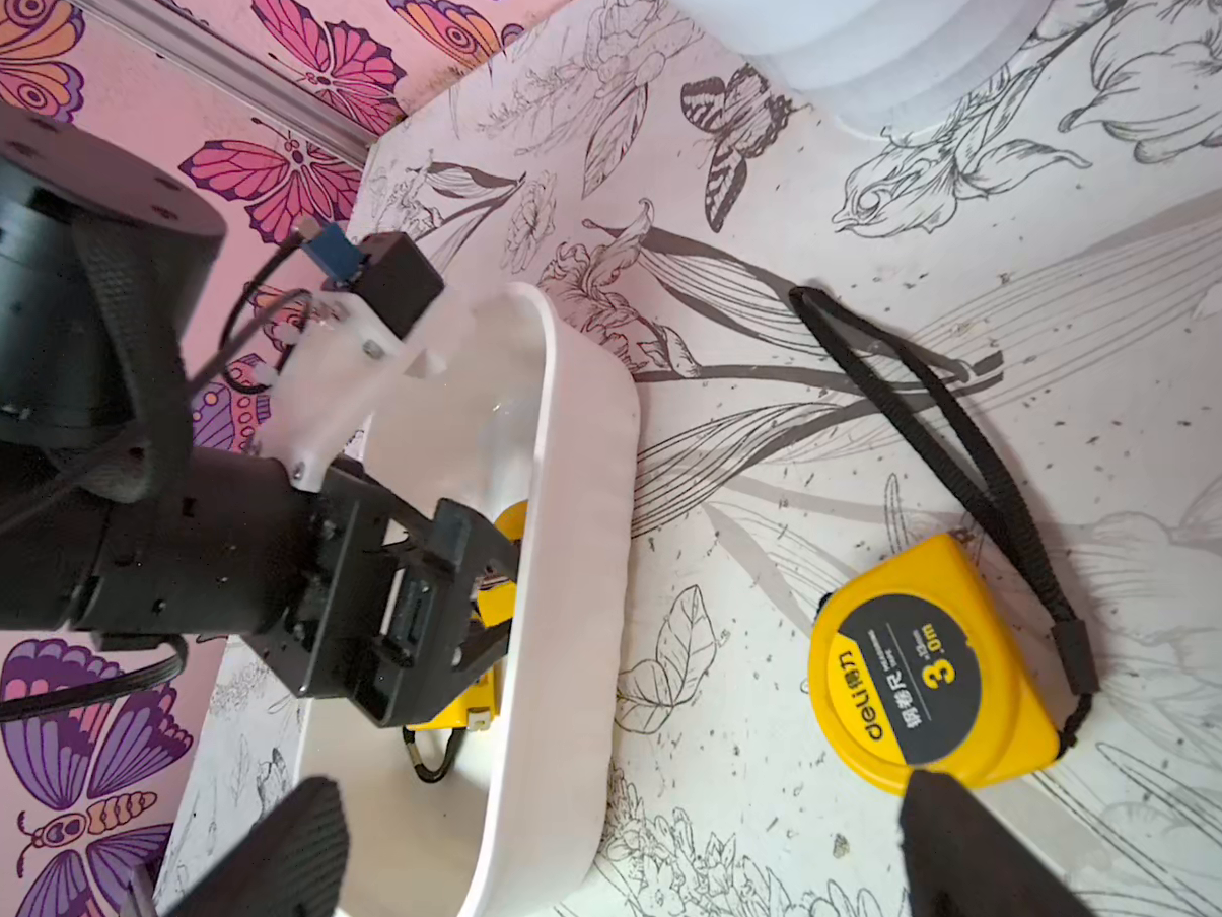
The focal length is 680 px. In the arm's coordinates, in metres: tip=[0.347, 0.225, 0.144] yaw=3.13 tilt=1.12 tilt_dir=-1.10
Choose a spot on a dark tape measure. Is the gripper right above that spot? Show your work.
Dark tape measure: pixel (919, 682)
Spot straight below the gripper: (980, 809)
Offset right in the image ≈ 0.000 m
Offset up in the image ≈ 0.027 m
Image right, in the arm's axes = (cos(yaw), sin(yaw)) = (cos(3.13), sin(3.13)) = (-1.000, 0.012)
Image up, in the arm's axes = (-sin(yaw), cos(yaw)) = (-0.012, -1.000)
Move = offset right × image right + offset up × image up = 0.000 × (-1.000, 0.012) + 0.027 × (-0.012, -1.000) = (0.000, -0.027) m
New position = tip + move = (0.347, 0.225) + (0.000, -0.027) = (0.347, 0.198) m
Length of the move = √(0.000² + (-0.027)²) = 0.027 m
Lined up (within 0.02 m)? 0.027 ≥ 0.02, so no
